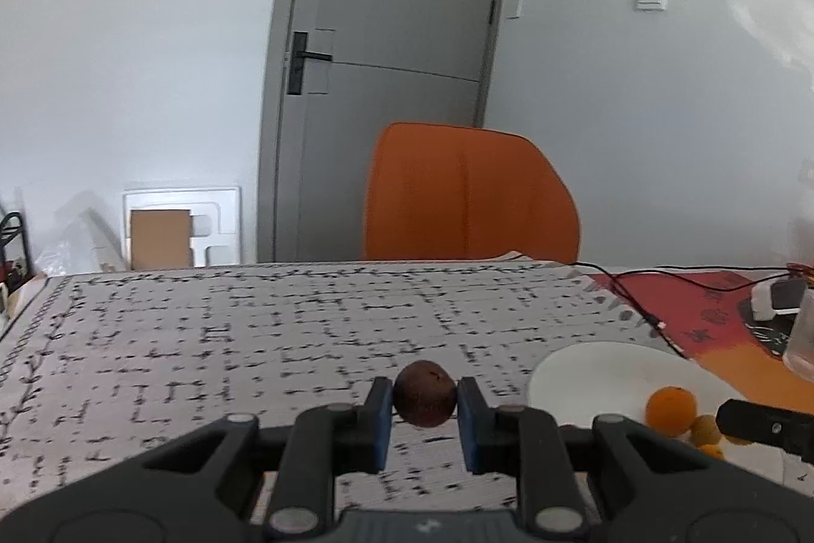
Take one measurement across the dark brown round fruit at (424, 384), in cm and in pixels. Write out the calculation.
Real span ≈ 2.2 cm
Endpoints: (424, 360), (424, 427)
Span in pixels = 427 - 360 = 67 px
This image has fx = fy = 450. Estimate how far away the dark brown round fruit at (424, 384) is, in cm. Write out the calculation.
Distance from the camera = focal length × real span / span in pixels = 450 × 2.2 / 67 = 14.8 cm
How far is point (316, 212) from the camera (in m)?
1.702
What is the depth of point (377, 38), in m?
1.506
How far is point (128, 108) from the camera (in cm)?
126.9
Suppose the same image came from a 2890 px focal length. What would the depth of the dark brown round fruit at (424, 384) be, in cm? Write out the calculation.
Distance from the camera = focal length × real span / span in pixels = 2890 × 2.2 / 67 = 94.9 cm
